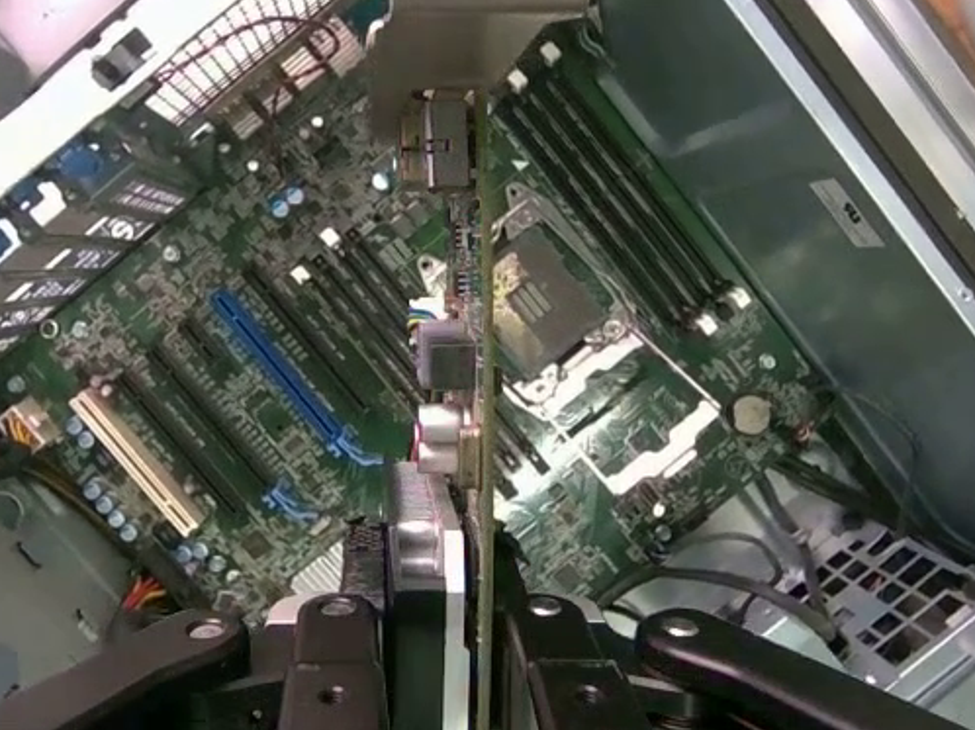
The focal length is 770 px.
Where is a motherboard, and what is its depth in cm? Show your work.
Position in the image: (230, 390)
Endpoints: (121, 538), (670, 183)
Apparent size = sqrt((670 - 121)^2 + (538 - 183)^2) = 654 px
Physical size: about 31.9 cm
Depth = focal length * physical size / apparent size = 770 * 31.9 / 654 = 37.6 cm
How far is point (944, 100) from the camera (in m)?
0.40
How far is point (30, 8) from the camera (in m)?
0.38
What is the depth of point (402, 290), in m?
0.38
